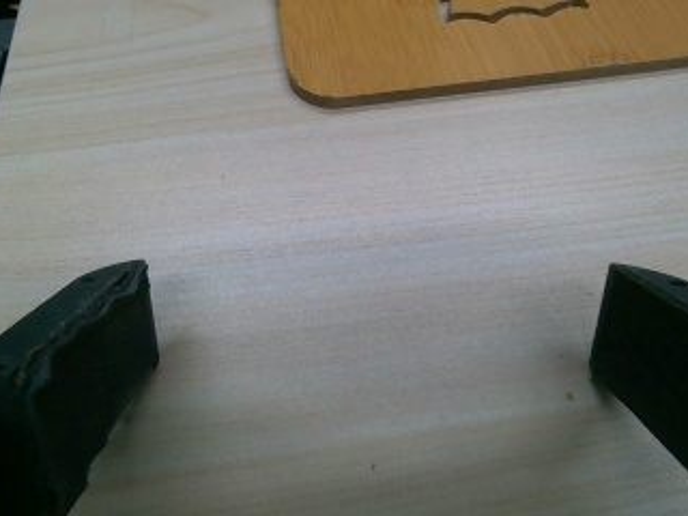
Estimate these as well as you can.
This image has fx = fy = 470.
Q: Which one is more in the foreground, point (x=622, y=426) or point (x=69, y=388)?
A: point (x=69, y=388)
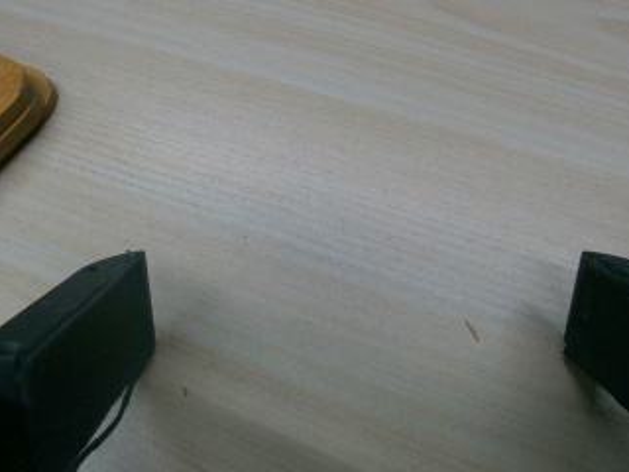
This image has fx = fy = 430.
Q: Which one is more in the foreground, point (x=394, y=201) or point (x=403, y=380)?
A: point (x=403, y=380)
